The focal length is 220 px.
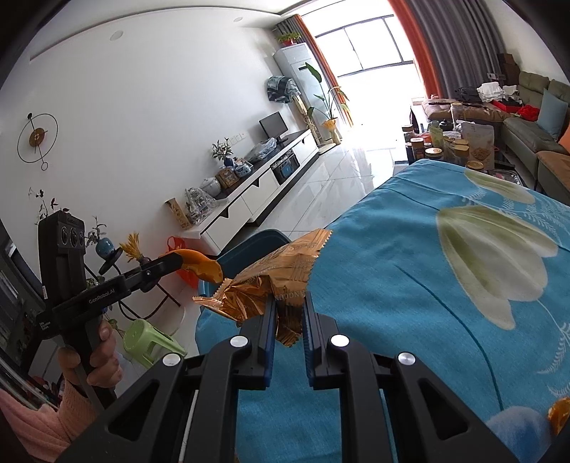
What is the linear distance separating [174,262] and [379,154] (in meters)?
2.425

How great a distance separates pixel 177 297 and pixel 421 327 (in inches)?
70.74

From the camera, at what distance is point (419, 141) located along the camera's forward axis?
75.3 cm

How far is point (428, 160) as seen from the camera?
28.9 centimetres

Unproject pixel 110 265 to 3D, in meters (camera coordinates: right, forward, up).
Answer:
(-1.088, 1.021, -0.116)

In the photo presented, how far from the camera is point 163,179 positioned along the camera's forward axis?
1.519 m

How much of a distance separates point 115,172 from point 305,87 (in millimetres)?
2576

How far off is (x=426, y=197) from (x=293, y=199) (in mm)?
1862

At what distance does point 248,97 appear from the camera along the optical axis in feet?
6.962

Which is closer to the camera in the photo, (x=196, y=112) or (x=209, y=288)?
(x=209, y=288)

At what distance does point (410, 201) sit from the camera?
238 mm

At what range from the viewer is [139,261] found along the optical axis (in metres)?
1.262

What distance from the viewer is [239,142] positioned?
208.9cm

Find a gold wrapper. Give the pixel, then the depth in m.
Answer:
[281,278], 0.111 m

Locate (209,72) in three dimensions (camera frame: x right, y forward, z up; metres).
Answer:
(-0.829, 1.674, 1.857)

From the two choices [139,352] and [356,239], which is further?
[139,352]

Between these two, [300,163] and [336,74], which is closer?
[300,163]

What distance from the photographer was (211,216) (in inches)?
63.12
